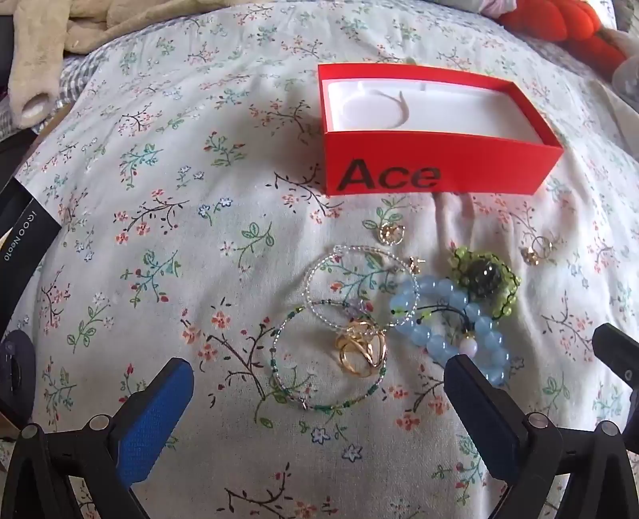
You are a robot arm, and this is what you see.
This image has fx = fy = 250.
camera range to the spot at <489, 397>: 7.5 cm
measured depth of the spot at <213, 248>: 17.6 cm
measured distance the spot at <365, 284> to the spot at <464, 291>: 6.3 cm
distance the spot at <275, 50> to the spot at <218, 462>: 47.1 cm
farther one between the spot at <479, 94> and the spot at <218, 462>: the spot at <479, 94>
